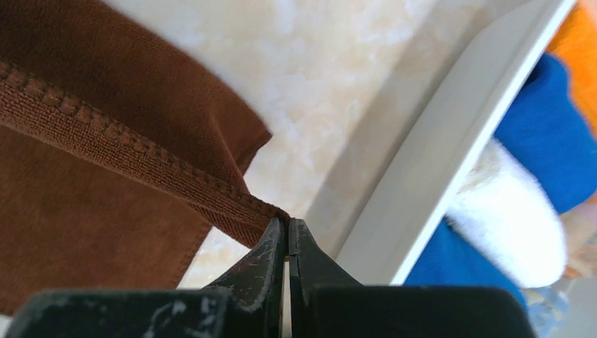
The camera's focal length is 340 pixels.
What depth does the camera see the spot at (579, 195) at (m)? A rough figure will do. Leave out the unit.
0.27
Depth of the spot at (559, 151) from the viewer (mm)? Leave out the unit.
233
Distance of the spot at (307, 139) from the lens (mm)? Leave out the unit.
233
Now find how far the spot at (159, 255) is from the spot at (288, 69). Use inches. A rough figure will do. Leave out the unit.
6
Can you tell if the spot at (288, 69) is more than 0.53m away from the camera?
No
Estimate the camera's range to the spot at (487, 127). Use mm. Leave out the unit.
184
